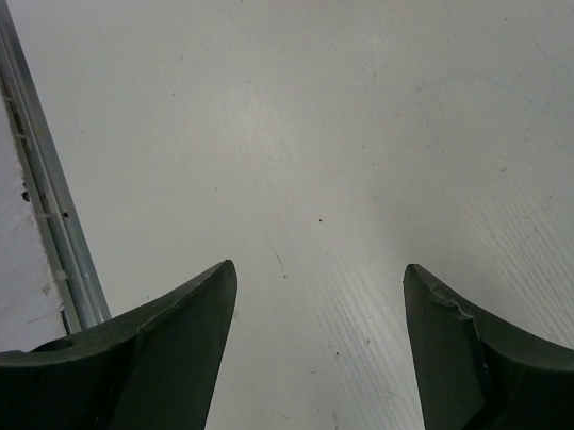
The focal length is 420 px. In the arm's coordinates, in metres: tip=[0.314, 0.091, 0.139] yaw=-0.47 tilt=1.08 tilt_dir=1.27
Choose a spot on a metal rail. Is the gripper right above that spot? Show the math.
Metal rail: pixel (44, 232)
Going straight down, the gripper lands at: (387, 284)
Offset right in the picture ≈ -0.319 m
Offset up in the picture ≈ 0.048 m
Picture right, in the arm's axes = (cos(yaw), sin(yaw)) = (cos(-0.47), sin(-0.47)) = (0.892, -0.453)
Picture up, in the arm's axes = (-sin(yaw), cos(yaw)) = (0.453, 0.892)
Move = offset right · picture right + offset up · picture up = -0.319 · (0.892, -0.453) + 0.048 · (0.453, 0.892) = (-0.263, 0.187) m
Goal = tip + move = (0.314, 0.091) + (-0.263, 0.187) = (0.051, 0.278) m
Length of the move = √((-0.263)² + 0.187²) = 0.323 m
Lined up (within 0.02 m)? 0.323 ≥ 0.02, so no
